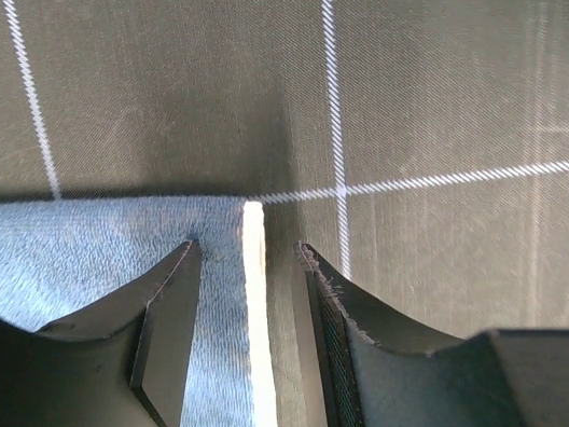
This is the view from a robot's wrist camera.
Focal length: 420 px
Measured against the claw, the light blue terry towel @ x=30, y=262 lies left.
